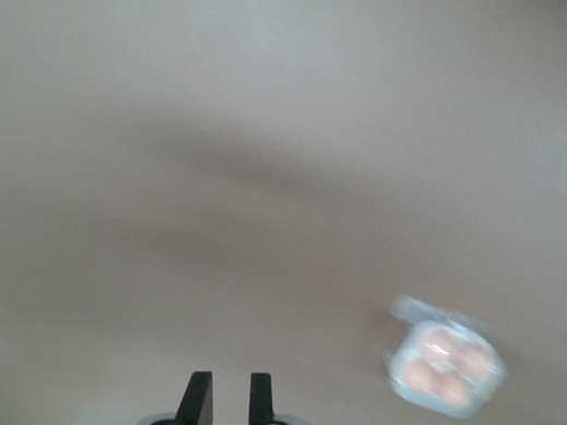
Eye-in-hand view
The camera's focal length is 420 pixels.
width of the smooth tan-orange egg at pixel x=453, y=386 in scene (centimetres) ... 4
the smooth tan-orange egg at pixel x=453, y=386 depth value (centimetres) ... 53
